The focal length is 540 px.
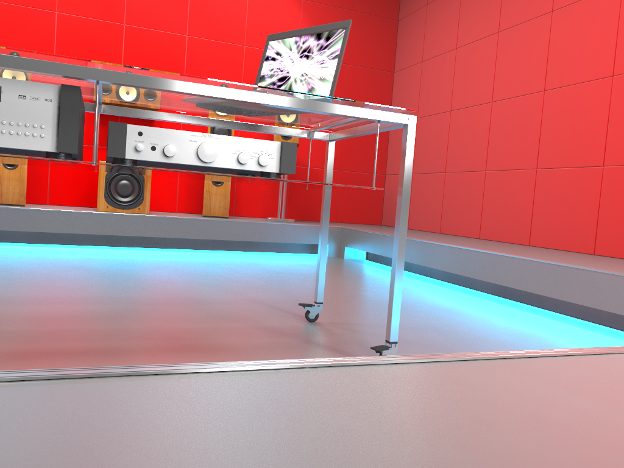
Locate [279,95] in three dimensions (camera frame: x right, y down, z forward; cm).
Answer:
(-8, -34, 132)

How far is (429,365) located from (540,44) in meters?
3.48

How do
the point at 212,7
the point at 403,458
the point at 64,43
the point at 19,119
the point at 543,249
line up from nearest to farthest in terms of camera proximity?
the point at 403,458
the point at 19,119
the point at 543,249
the point at 64,43
the point at 212,7

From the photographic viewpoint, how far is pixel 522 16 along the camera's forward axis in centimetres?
368

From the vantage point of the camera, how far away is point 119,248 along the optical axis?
3814 millimetres

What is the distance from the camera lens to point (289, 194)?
197 inches

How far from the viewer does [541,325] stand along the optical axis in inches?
86.4

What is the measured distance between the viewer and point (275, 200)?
4.96 meters

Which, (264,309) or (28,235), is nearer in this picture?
(264,309)

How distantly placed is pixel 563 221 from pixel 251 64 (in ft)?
9.58

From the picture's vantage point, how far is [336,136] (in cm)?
183

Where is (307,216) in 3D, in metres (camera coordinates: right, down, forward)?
(-0.04, -0.16, 5.09)

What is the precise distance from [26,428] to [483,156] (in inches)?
155

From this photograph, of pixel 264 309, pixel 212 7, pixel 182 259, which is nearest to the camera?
pixel 264 309

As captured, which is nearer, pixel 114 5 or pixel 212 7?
pixel 114 5

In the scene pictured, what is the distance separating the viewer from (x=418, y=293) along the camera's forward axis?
9.19 ft

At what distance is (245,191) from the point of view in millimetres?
4850

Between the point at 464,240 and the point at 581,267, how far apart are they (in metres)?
1.46

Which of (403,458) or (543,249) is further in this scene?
(543,249)

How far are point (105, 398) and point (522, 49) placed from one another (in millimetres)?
3844

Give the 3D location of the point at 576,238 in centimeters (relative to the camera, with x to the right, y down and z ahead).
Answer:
(155, 3, 318)

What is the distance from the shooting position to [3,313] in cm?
174

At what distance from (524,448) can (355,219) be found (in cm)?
486
